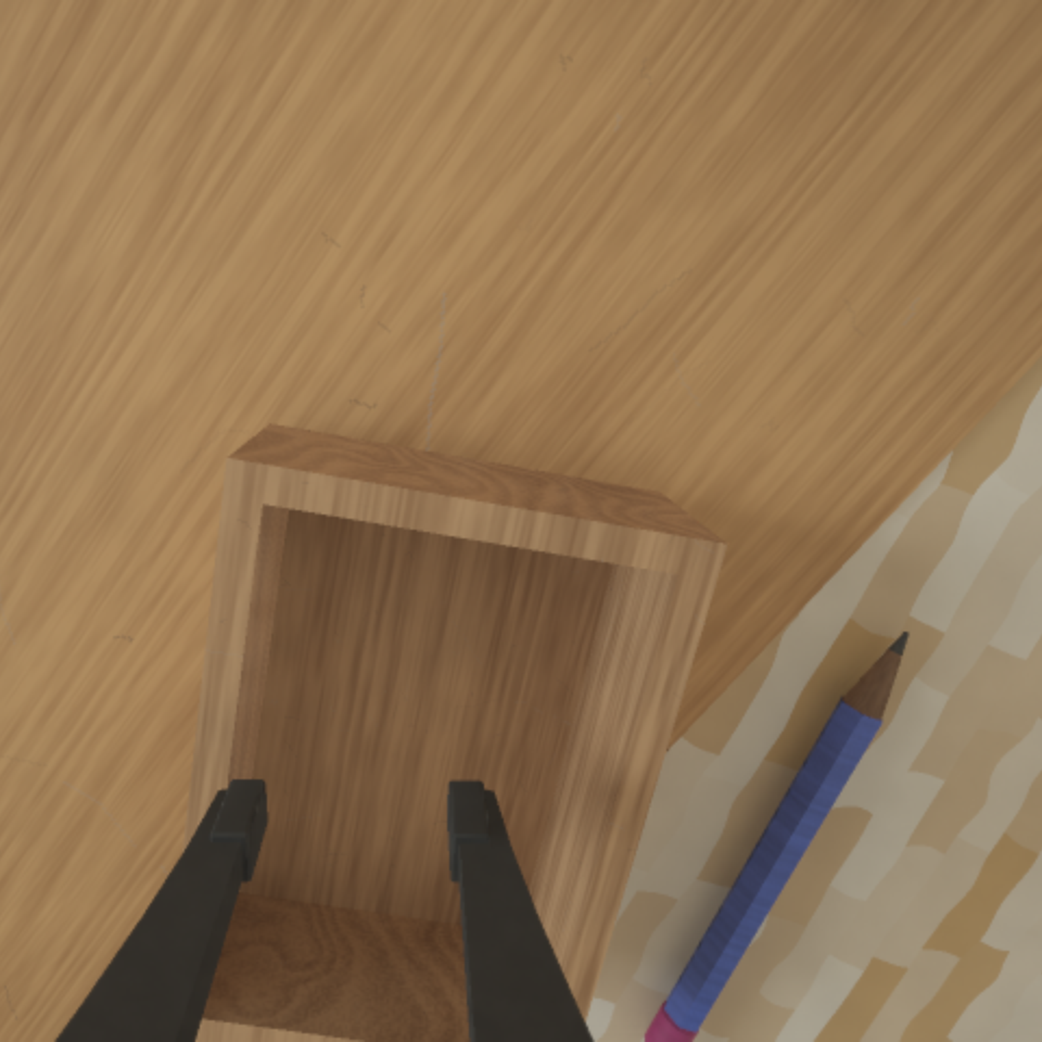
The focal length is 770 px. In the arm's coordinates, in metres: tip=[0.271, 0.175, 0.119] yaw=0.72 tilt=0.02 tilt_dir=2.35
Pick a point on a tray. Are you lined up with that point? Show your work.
Tray: at (424, 708)
Where the gripper would land: (372, 679)
Gap right in the image ≈ 0.012 m
Gap up in the image ≈ -0.008 m
Image right, in the arm's axes = (cos(yaw), sin(yaw)) = (cos(0.72), sin(0.72)) = (0.752, 0.659)
Image up, in the arm's axes = (-sin(yaw), cos(yaw)) = (-0.659, 0.752)
Move = gap right × image right + gap up × image up = 0.012 × (0.752, 0.659) + (-0.008) × (-0.659, 0.752) = (0.014, 0.002) m
Target = tip + move = (0.271, 0.175) + (0.014, 0.002) = (0.285, 0.177) m
Distance to move = √(0.014² + 0.002²) = 0.014 m
Lined up (within 0.02 m)? 0.014 < 0.02, so yes
